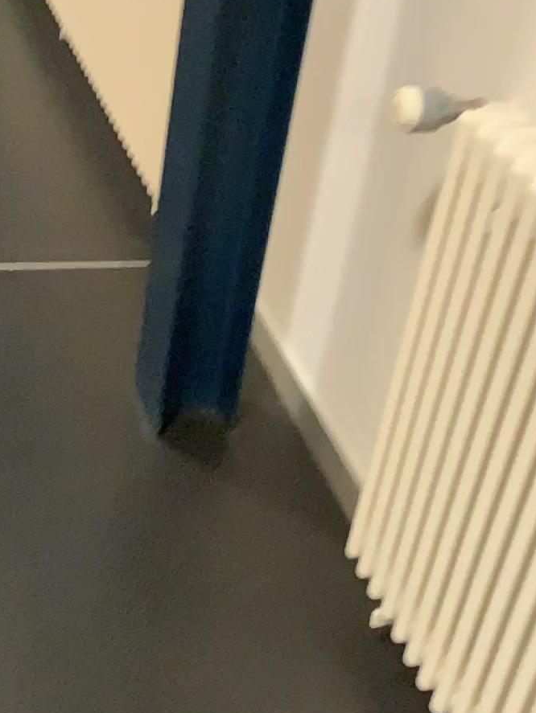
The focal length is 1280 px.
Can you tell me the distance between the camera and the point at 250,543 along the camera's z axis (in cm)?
212

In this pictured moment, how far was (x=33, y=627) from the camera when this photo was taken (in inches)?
74.4

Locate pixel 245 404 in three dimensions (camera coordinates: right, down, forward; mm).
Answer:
(-44, 93, 2466)

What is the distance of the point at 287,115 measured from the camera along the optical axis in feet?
7.47

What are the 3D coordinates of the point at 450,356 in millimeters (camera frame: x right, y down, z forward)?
(241, 0, 1695)

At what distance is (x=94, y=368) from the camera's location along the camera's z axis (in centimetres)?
246

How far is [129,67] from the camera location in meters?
3.11

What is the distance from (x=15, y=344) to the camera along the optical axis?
97.7 inches

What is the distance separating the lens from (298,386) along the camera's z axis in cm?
245

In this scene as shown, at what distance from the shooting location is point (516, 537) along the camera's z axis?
1564 millimetres

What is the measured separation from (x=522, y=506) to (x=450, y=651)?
0.31 meters

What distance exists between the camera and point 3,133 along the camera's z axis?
3.24 metres

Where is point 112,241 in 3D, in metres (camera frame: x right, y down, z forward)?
(-0.34, -0.25, 2.85)
